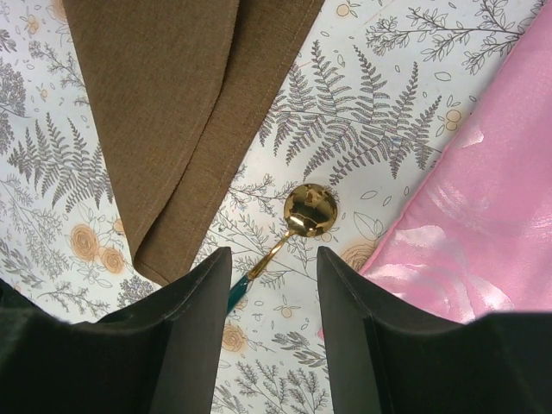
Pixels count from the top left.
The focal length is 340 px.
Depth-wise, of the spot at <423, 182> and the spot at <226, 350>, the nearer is the spot at <423, 182>.
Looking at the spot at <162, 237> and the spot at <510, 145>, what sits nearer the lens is the spot at <510, 145>.
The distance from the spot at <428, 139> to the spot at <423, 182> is 3.1 cm.
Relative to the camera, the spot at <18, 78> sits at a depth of 35.5 cm.
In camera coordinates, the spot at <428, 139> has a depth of 23.0 cm.
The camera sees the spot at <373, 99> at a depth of 23.8 cm.
